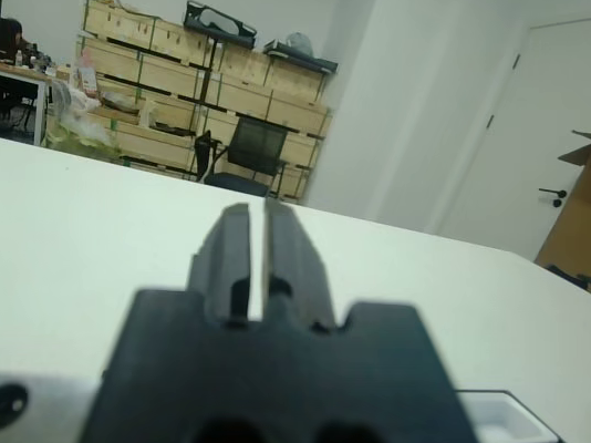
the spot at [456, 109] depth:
9.4 feet
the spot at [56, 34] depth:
9.2 feet
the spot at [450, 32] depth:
8.8 feet
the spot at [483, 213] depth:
8.6 feet
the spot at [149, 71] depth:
8.4 feet
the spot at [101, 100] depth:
7.9 feet
